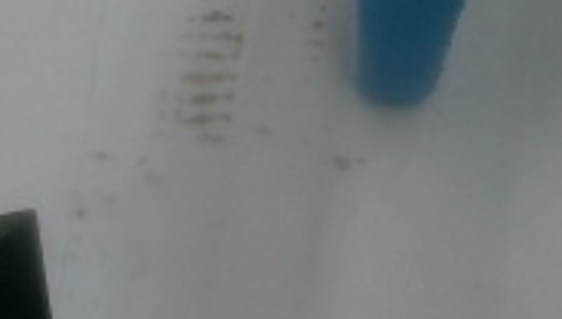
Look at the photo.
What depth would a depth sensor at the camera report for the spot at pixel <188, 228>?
341 millimeters.
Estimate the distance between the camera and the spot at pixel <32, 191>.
Maybe 354 millimeters.
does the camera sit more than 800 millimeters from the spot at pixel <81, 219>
nope
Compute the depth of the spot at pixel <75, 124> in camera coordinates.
I'd estimate 360 millimeters.
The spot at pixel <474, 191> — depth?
Roughly 331 millimeters.
